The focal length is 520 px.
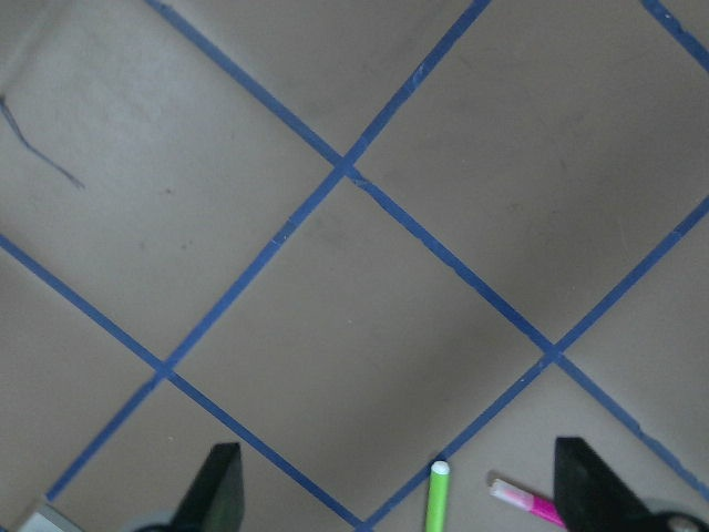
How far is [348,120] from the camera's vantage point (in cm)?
40.3

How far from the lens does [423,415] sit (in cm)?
45.5

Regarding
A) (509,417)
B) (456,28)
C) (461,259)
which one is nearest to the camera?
(456,28)

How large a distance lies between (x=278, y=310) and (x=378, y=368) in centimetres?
10.0

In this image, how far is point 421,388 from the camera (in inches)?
17.70

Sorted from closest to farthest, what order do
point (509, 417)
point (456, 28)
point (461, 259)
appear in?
point (456, 28)
point (461, 259)
point (509, 417)

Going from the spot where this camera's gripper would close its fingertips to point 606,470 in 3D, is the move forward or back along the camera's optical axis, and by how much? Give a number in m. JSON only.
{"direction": "back", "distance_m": 0.037}

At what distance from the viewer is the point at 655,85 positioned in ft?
1.273

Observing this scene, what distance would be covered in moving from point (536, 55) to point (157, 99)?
294mm

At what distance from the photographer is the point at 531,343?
43.6cm

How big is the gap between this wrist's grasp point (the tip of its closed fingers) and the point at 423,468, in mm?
334

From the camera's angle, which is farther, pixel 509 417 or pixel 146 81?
pixel 509 417

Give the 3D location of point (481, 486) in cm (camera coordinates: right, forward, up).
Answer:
(11.3, 46.8, -20.0)

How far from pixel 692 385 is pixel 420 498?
0.257m

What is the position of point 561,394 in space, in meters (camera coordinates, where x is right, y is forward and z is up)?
(0.176, 0.445, -0.111)

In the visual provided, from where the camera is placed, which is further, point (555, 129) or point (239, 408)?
point (239, 408)

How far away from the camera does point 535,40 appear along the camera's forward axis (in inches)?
15.15

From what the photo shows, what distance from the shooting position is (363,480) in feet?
1.548

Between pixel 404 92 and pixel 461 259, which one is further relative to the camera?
pixel 461 259

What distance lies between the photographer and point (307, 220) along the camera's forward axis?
42.2 centimetres

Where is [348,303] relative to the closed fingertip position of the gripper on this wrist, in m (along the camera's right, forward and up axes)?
(-0.019, 0.276, 0.026)

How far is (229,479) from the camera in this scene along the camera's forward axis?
0.132m

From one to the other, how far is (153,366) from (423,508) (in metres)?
0.277

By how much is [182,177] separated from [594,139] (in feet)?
1.074

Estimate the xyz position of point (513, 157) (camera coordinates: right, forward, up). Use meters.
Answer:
(0.123, 0.404, 0.085)

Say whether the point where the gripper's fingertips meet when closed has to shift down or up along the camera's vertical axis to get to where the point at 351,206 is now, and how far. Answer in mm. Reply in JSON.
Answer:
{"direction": "up", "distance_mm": 106}

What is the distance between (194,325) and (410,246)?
19.8cm
